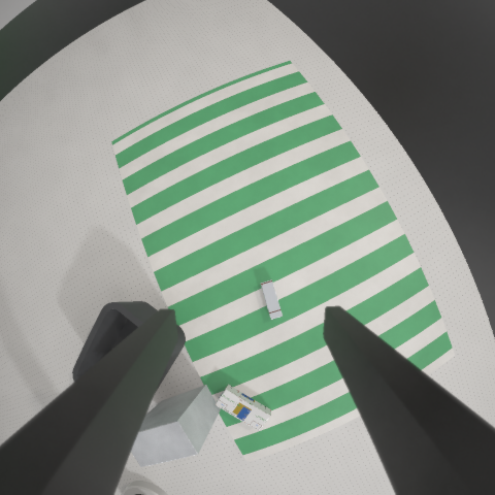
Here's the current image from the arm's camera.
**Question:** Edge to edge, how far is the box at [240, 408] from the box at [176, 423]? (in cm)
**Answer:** 0.5 cm

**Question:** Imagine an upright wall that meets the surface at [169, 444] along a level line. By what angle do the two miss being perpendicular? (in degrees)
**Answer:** 0 deg

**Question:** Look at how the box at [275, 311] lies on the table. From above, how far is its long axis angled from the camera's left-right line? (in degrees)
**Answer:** 74 deg

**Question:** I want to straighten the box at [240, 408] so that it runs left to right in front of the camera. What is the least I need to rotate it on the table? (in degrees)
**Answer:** 33 deg

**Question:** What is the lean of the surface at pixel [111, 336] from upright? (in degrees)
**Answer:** 1 deg

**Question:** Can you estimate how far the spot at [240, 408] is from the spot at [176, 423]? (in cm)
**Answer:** 12.0 cm

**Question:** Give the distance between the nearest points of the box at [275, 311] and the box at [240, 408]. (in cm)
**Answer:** 11.3 cm

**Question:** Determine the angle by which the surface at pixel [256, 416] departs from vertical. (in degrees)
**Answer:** 89 deg

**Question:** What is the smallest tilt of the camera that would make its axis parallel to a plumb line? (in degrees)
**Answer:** 11 deg

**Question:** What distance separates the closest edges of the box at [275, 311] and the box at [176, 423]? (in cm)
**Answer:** 13.5 cm

